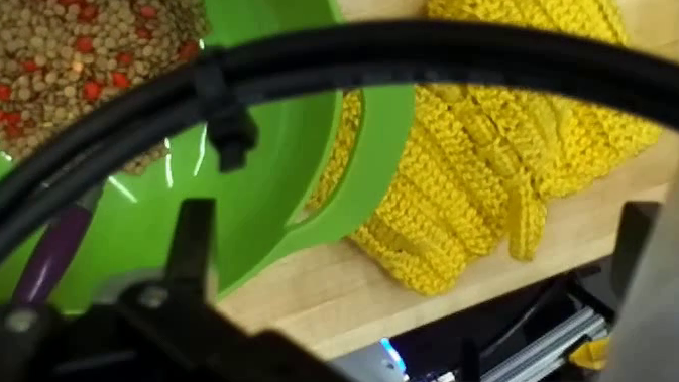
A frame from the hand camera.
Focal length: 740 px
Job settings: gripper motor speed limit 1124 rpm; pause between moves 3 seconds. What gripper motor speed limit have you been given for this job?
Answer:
The gripper motor speed limit is 1124 rpm.
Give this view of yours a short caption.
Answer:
Green bowl and yellow crocheted cloth
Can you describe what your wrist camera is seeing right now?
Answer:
A green container holding what look like lentils with red pieces, along with a purple-handled utensil, sits on a light wooden surface beside a yellow knitted or crocheted cloth, with black gripper parts and a cable in the foreground.
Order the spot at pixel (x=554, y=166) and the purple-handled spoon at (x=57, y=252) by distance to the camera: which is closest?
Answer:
The purple-handled spoon at (x=57, y=252)
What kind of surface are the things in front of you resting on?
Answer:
They are resting on a light-coloured wooden surface.
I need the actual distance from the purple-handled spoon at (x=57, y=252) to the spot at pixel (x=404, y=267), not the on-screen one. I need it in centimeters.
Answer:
21.0 centimeters
